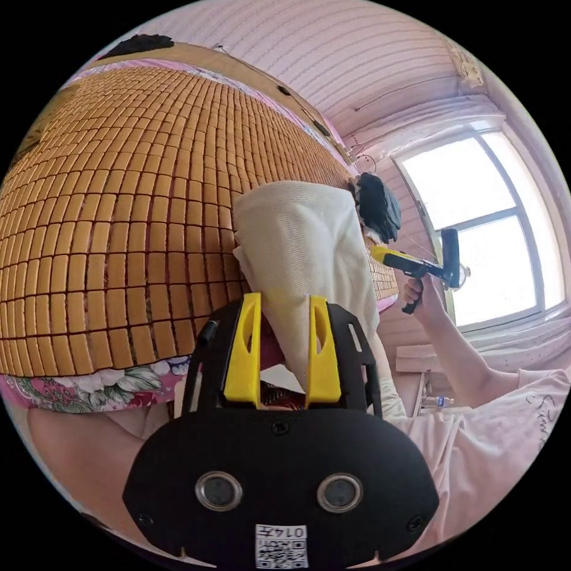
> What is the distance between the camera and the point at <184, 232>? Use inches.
Its depth is about 7.1 inches.
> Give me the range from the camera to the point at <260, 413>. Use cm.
Close to 4.8 centimeters.
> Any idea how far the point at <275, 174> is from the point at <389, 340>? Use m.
Roughly 1.735 meters.
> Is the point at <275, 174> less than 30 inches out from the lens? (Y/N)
Y.
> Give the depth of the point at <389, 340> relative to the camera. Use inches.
It's 57.5 inches away.
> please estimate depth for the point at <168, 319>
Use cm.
Somewhere near 14.8 centimeters.
